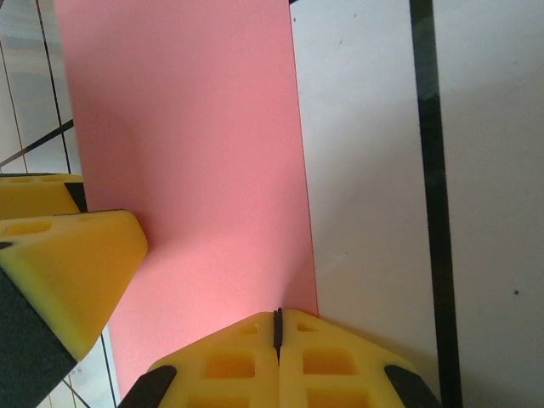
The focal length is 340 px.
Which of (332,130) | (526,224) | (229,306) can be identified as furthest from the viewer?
(229,306)

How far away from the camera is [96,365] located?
223 millimetres

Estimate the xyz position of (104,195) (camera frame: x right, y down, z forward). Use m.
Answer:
(-0.065, -0.005, 0.129)

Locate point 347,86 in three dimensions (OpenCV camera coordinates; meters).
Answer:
(0.016, -0.026, 0.071)

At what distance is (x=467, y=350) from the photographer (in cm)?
6.4

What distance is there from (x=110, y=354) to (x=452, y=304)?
203 millimetres

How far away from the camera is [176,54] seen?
0.322 feet

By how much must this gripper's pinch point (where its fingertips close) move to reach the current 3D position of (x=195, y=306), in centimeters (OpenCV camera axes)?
(-2.9, 0.0, 2.3)

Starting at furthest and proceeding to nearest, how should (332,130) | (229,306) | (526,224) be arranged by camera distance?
(229,306) > (332,130) > (526,224)

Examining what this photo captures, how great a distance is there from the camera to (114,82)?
11.4 centimetres

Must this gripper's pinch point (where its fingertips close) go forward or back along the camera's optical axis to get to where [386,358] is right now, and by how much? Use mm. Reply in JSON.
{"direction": "back", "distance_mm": 27}

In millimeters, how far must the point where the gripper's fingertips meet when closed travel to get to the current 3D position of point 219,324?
27

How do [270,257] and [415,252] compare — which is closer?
[415,252]

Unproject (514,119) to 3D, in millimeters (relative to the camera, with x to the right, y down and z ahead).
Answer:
(39, -14, 53)

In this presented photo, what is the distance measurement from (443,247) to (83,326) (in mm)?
88

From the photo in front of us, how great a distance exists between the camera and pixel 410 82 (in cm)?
6.3

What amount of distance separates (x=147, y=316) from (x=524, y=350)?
12.3 cm

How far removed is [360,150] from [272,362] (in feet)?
0.154

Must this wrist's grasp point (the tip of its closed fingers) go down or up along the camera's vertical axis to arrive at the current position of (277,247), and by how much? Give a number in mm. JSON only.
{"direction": "up", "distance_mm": 24}

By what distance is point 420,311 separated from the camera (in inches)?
2.71

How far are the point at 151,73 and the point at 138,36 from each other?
0.043 feet

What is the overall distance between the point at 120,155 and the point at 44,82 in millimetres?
126

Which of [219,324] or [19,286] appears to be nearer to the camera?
[19,286]

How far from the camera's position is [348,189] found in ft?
0.247

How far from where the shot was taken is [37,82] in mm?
207

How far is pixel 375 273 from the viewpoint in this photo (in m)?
0.074

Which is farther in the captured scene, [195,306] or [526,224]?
[195,306]
